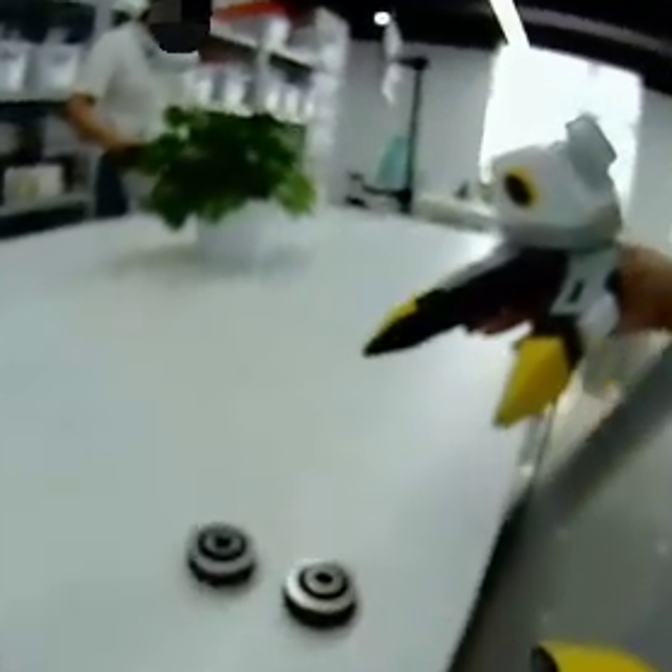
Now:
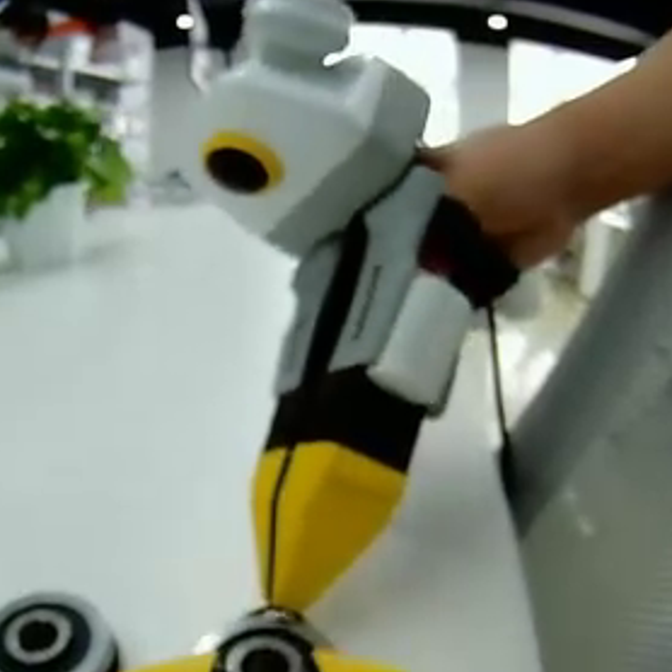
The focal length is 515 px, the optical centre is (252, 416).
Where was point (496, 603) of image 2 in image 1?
[457, 593]
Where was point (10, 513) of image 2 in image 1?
[204, 473]
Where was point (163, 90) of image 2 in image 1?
[353, 81]
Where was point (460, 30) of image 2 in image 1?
[647, 75]
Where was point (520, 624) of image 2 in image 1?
[464, 609]
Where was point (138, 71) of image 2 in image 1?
[332, 59]
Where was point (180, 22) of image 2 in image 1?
[377, 18]
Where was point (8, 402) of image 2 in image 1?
[203, 394]
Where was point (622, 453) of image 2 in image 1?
[573, 535]
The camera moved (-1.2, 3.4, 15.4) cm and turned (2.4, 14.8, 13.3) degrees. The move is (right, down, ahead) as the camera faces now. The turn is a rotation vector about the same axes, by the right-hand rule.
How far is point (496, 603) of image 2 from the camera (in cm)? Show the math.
Same point in image 1: (457, 593)
Lens distortion: too large to triangulate
Depth ≈ 15.9 cm
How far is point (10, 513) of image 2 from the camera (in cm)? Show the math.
Same point in image 1: (204, 473)
Lens distortion: too large to triangulate
Depth ≈ 20.8 cm
